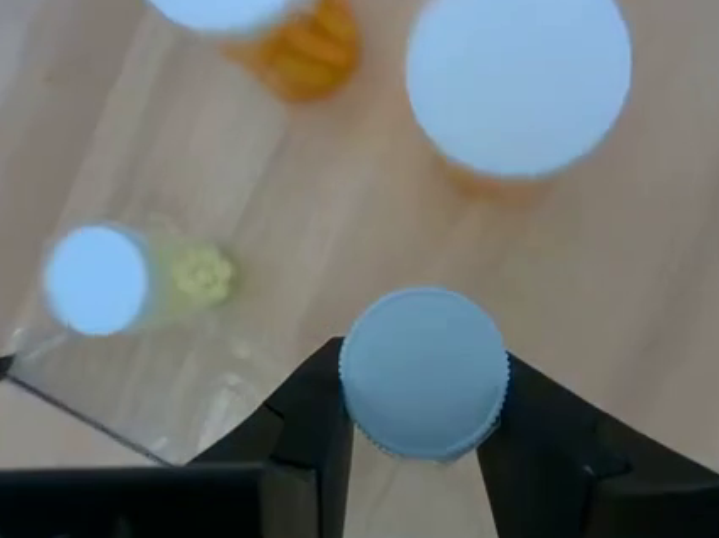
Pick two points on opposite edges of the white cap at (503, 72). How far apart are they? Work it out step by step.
True size ~ 4.4 cm
Opposite edges: (406, 72), (630, 72)
Size in the image = 630 - 406 = 224 px
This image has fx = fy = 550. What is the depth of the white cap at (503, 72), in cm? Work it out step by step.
Depth = focal length * true size / size in the image = 550 * 4.4 / 224 = 10.8 cm
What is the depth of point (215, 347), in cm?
19.1
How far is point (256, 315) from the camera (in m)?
0.188
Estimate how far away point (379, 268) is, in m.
0.182
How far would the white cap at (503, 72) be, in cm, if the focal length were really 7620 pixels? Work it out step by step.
Depth = focal length * true size / size in the image = 7620 * 4.4 / 224 = 149.7 cm
